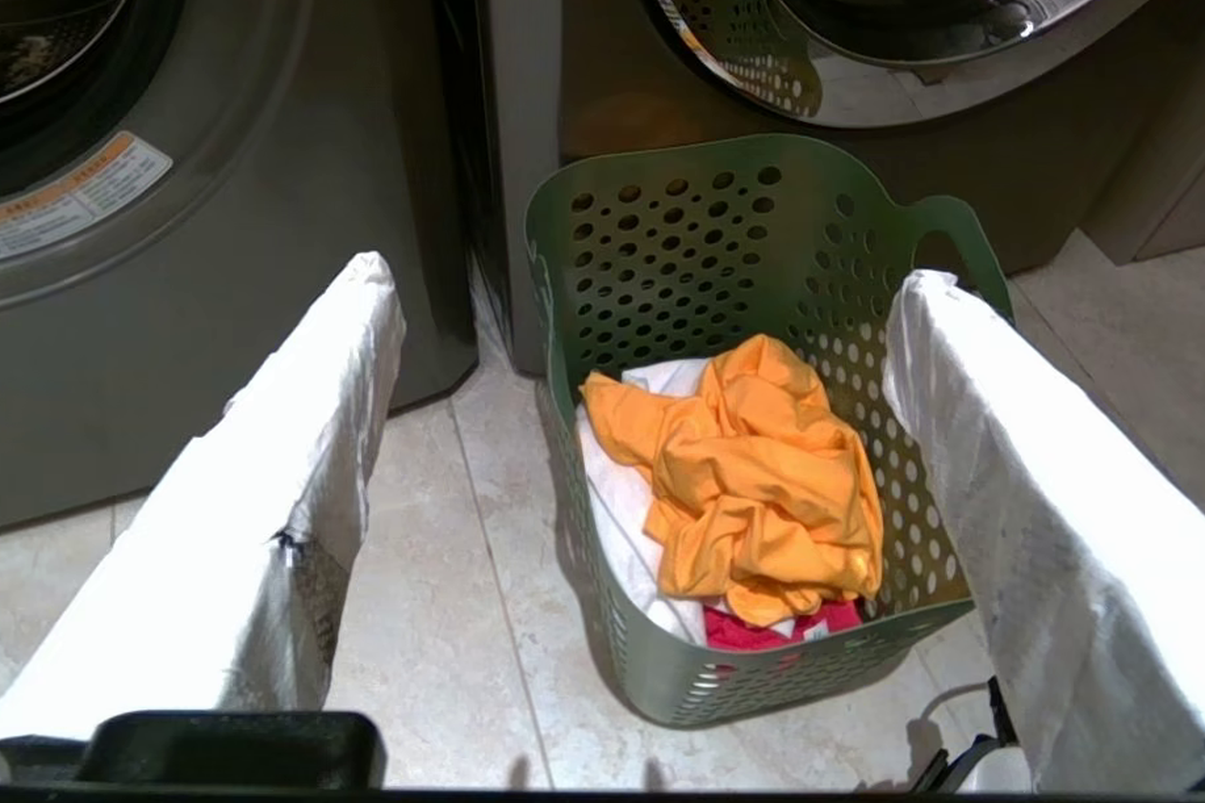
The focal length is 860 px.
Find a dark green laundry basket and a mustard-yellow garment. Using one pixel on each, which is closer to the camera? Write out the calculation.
Dark green laundry basket: pixel (706, 243), depth ≈ 73.7 cm
Mustard-yellow garment: pixel (764, 519), depth ≈ 63.8 cm
Depths: 63.8 < 73.7
Closer: mustard-yellow garment
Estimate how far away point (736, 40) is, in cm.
58.9
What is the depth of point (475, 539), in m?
0.785
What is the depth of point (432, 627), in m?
0.736
